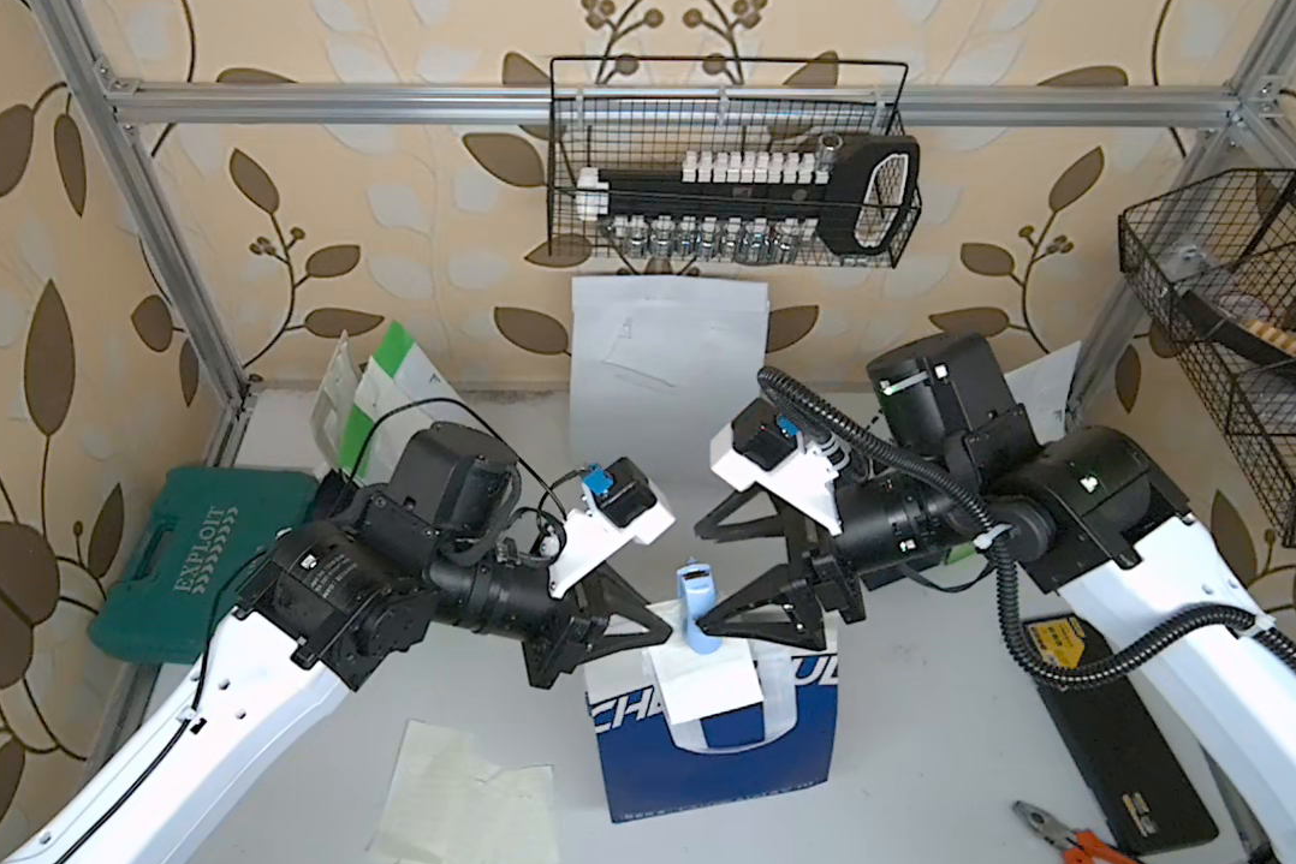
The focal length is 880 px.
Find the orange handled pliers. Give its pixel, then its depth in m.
(1074, 845), 0.827 m
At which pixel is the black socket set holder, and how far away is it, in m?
(852, 196), 0.856 m
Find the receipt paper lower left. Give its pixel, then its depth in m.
(511, 811), 0.870 m
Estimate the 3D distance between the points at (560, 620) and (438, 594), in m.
0.085
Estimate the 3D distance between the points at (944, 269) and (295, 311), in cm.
84.5
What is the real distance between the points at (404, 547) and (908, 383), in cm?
30.5
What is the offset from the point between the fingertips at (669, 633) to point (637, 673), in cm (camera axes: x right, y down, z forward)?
-2.1, 3.1, 1.6
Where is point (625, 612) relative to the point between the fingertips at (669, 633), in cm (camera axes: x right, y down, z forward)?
-3.2, -2.2, -4.2
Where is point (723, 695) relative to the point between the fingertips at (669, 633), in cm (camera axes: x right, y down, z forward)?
4.1, 4.9, 2.3
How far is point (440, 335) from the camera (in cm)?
120.3
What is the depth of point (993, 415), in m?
0.504
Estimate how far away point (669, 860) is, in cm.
83.6
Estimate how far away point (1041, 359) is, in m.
0.885
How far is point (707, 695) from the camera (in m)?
0.651
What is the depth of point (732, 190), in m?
0.858
